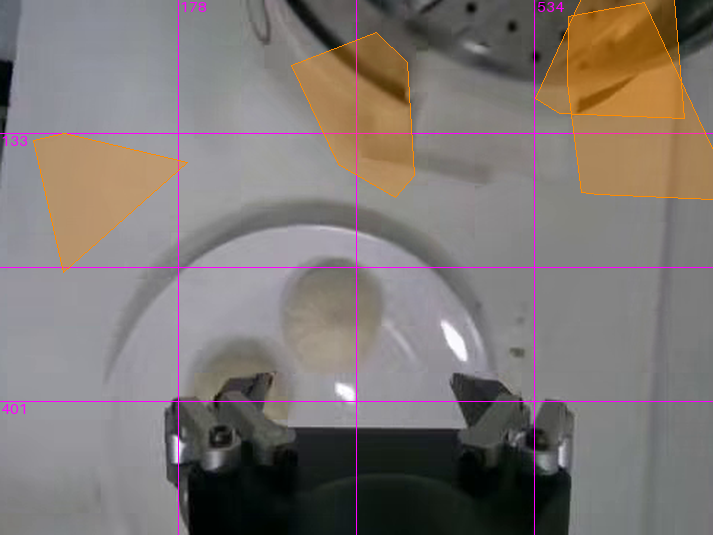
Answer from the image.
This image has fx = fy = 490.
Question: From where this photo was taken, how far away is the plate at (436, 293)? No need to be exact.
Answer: 407 mm.

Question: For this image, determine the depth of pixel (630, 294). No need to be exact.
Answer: 480 mm.

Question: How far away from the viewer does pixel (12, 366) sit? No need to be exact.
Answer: 355 mm.

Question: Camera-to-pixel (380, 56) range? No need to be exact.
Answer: 247 mm.

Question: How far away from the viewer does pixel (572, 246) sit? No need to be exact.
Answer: 466 mm.

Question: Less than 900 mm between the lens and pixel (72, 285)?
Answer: Yes.

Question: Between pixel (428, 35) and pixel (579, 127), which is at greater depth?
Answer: Pixel (579, 127).

